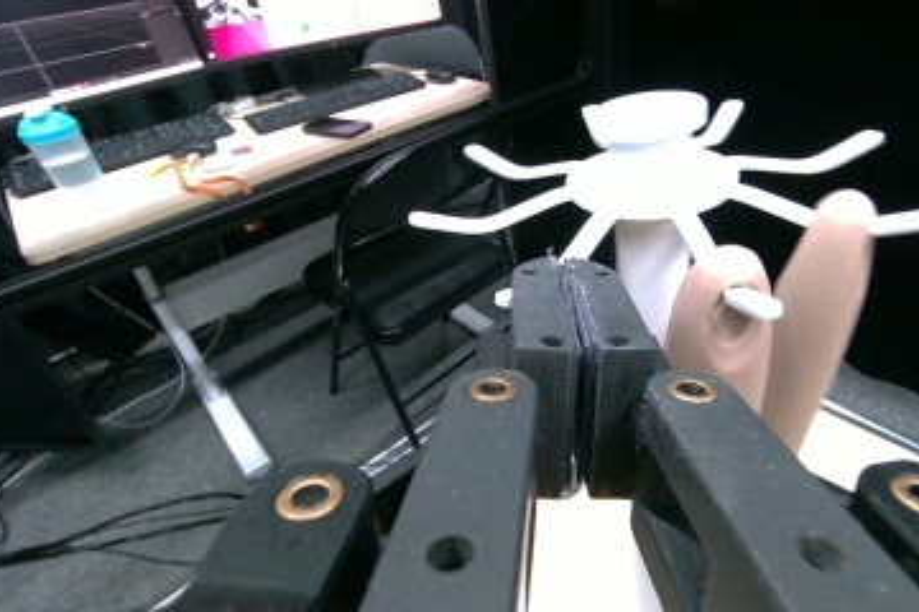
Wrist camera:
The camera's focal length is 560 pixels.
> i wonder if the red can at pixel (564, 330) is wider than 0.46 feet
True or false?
No red can visible.
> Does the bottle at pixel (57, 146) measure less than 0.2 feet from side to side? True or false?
False.
